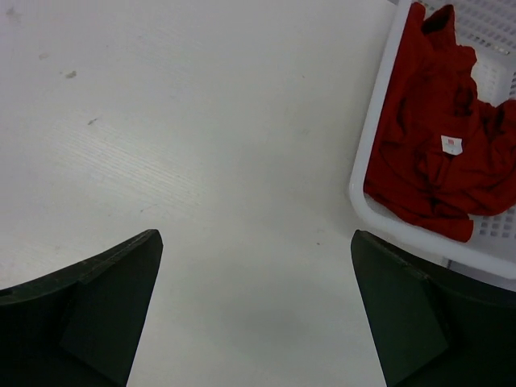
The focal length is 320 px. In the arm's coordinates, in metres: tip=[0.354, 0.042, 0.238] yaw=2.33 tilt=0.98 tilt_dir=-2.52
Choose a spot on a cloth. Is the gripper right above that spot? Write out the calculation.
Cloth: at (430, 185)
Where the gripper would land: (220, 231)
Gap right in the picture ≈ 0.257 m
Gap up in the picture ≈ 0.054 m
Picture right, in the arm's axes = (cos(yaw), sin(yaw)) = (cos(2.33), sin(2.33)) = (-0.688, 0.725)
Picture up, in the arm's axes = (-sin(yaw), cos(yaw)) = (-0.725, -0.688)
Move = gap right × picture right + gap up × picture up = 0.257 × (-0.688, 0.725) + 0.054 × (-0.725, -0.688) = (-0.216, 0.149) m
New position = tip + move = (0.354, 0.042) + (-0.216, 0.149) = (0.138, 0.191) m
Distance to move = √((-0.216)² + 0.149²) = 0.262 m
Lined up (within 0.02 m)? 0.262 ≥ 0.02, so no
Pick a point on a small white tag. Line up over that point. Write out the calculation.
Small white tag: at (452, 145)
Where the gripper would land: (220, 231)
Gap right in the picture ≈ 0.282 m
Gap up in the picture ≈ 0.103 m
Picture right, in the arm's axes = (cos(yaw), sin(yaw)) = (cos(2.33), sin(2.33)) = (-0.688, 0.725)
Picture up, in the arm's axes = (-sin(yaw), cos(yaw)) = (-0.725, -0.688)
Move = gap right × picture right + gap up × picture up = 0.282 × (-0.688, 0.725) + 0.103 × (-0.725, -0.688) = (-0.269, 0.134) m
New position = tip + move = (0.354, 0.042) + (-0.269, 0.134) = (0.085, 0.176) m
Distance to move = √((-0.269)² + 0.134²) = 0.301 m
Lined up before the move (within 0.02 m)? 0.301 ≥ 0.02, so no
